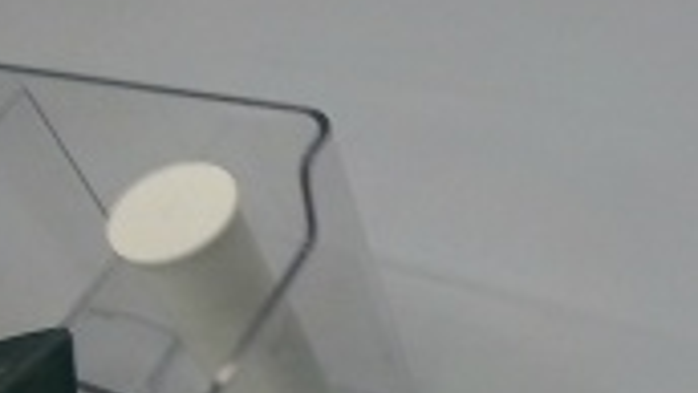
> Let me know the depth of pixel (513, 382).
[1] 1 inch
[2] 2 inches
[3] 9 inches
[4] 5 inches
[3]
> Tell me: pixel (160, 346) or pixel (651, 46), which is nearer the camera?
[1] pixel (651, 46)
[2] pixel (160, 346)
[2]
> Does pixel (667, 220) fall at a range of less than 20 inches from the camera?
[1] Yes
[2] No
[1]
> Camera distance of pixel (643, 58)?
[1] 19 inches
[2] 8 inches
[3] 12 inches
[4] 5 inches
[3]
